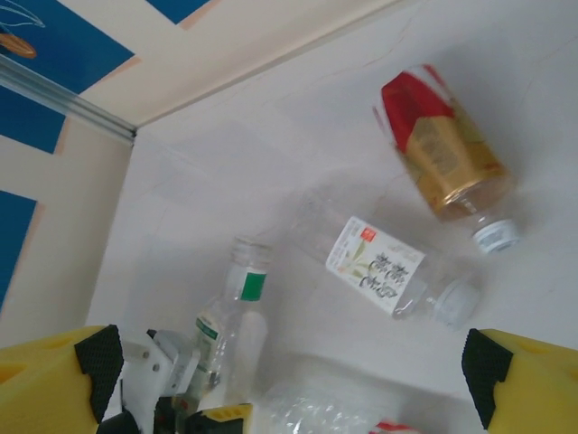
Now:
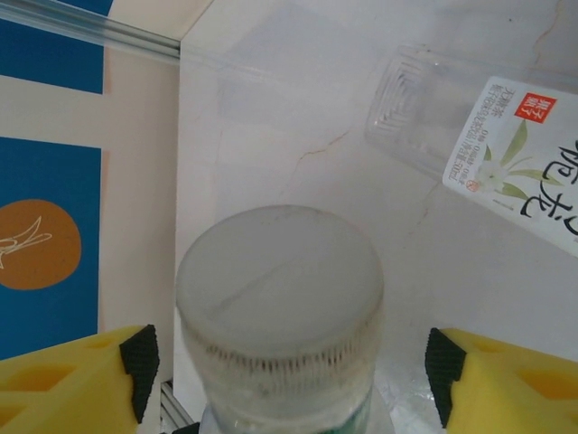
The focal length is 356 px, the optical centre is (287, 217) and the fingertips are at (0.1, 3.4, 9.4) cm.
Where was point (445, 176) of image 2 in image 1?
[327, 263]
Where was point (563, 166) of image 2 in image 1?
[377, 263]
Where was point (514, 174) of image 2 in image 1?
[358, 265]
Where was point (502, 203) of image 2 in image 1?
[352, 280]
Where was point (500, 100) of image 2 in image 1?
[355, 228]
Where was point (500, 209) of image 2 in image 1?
[351, 282]
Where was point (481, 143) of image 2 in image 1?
[345, 248]
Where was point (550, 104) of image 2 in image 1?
[374, 234]
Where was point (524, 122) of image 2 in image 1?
[363, 240]
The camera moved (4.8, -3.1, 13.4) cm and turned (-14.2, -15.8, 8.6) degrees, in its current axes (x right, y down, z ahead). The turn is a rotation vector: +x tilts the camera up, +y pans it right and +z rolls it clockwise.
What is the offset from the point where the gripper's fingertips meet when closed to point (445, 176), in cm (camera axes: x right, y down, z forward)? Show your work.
In image 1: (327, 263)
Lens distortion: small
Corrected for the turn = (327, 263) rotated by (14.2, 15.8, -8.6) degrees = (433, 159)
Parallax in y = 159 - 176 = -17 px
Pixels from centre = 159 - 217 = -58 px
Depth = (focal length * move down - pixels from centre * move ahead) / parallax = (356 * (-3.1) - (-58) * 13.4) / (-17) = (-1103.6 - (-777.2)) / (-17) = -326.4 / (-17) = 19.2 cm
Right of the camera = (x - centre x) * depth / focal length = (445 - 287) * 19.2 / 356 = 8.5 cm
Down from the camera = (y - centre y) * depth / focal length = (176 - 217) * 19.2 / 356 = -2.2 cm
Offset = (right, down, depth) - fingertips = (8.5, -2.2, 19.2) - (0.1, 3.4, 9.4) = (8.4, -5.6, 9.8) cm
Would the fingertips close on that exact spot? no
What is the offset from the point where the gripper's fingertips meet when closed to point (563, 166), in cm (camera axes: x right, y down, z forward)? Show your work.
In image 1: (377, 263)
Lens distortion: small
Corrected for the turn = (377, 263) rotated by (14.2, 15.8, -8.6) degrees = (493, 150)
Parallax in x = 493 - 563 = -70 px
Pixels from centre = 493 - 287 = 206 px
Depth = (focal length * move right - pixels from centre * move ahead) / parallax = (356 * 4.8 - 206 * 13.4) / (-70) = (1708.8 - 2760.4) / (-70) = -1051.6 / (-70) = 15.0 cm
Right of the camera: about 11.8 cm
Down from the camera: about -2.1 cm
Offset = (right, down, depth) - fingertips = (11.8, -2.1, 15.0) - (0.1, 3.4, 9.4) = (11.7, -5.5, 5.6) cm
Would the fingertips close on that exact spot? no
